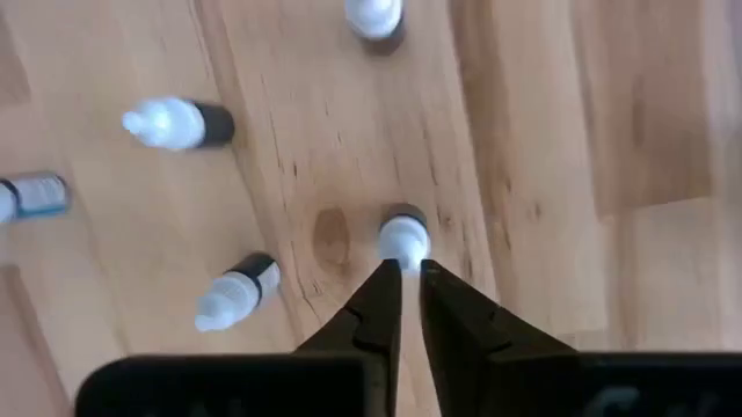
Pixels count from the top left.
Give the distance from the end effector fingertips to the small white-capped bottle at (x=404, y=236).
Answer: It's 1.4 inches.
